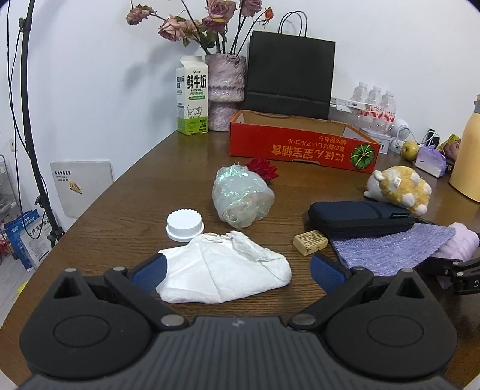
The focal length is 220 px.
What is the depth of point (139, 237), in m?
0.23
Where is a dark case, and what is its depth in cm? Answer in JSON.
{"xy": [339, 220], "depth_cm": 21.7}
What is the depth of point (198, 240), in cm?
21.3
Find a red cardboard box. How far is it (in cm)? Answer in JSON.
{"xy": [262, 136], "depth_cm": 42.9}
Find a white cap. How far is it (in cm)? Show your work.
Pixel: (184, 224)
Edges: (167, 225), (203, 225)
Apparent size = 203 - 167 = 36 px
Actual size ≈ 3.9 cm
Depth = focal length × actual size / apparent size = 220 × 3.9 / 36 = 23.8 cm
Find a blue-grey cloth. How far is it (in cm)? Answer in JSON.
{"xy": [385, 255], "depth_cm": 19.2}
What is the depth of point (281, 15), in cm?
55.5
